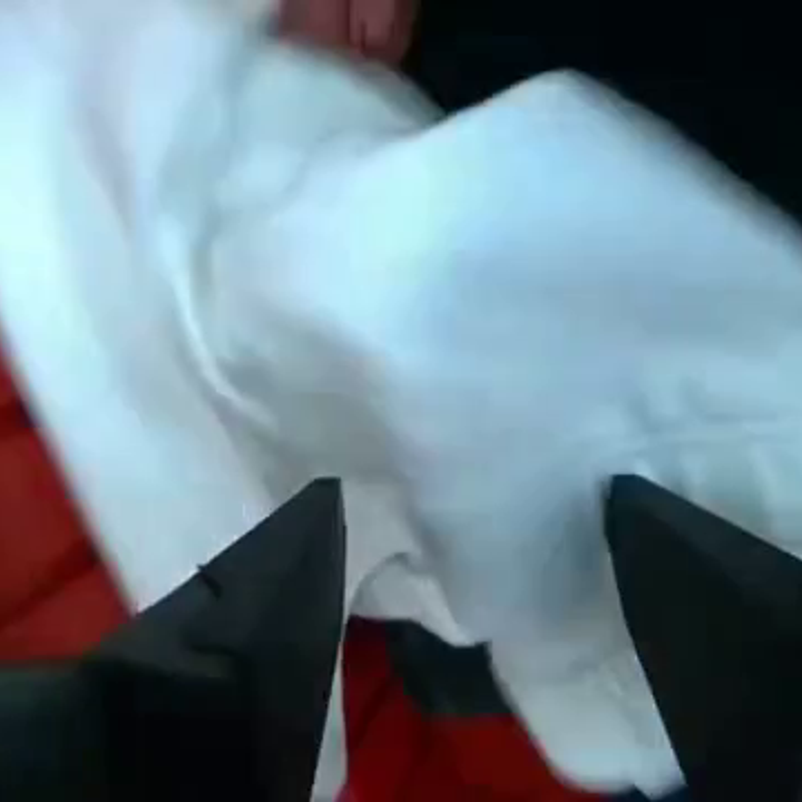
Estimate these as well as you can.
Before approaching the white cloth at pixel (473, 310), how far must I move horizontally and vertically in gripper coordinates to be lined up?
0.002 metres left, then 0.031 metres up

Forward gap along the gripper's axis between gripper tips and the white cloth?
0.008 metres

